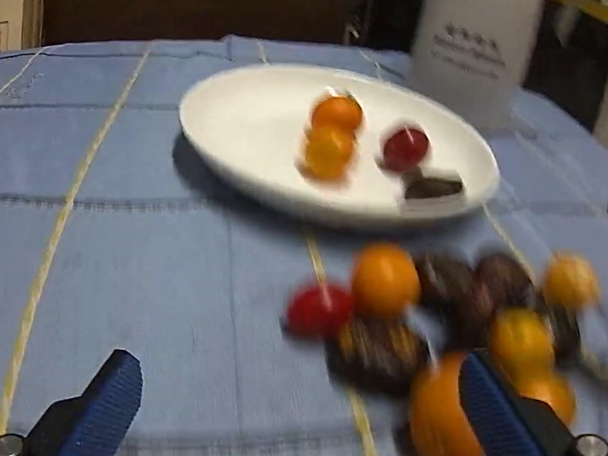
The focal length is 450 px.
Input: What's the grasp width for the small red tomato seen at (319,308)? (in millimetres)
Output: approx. 31 millimetres
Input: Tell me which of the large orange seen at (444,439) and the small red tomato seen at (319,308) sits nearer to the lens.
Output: the large orange
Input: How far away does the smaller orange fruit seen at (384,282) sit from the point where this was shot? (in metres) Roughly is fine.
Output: approx. 0.21 metres
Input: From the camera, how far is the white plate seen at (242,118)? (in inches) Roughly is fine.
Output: approx. 15 inches
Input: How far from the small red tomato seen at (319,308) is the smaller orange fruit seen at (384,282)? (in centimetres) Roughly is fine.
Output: approx. 4 centimetres
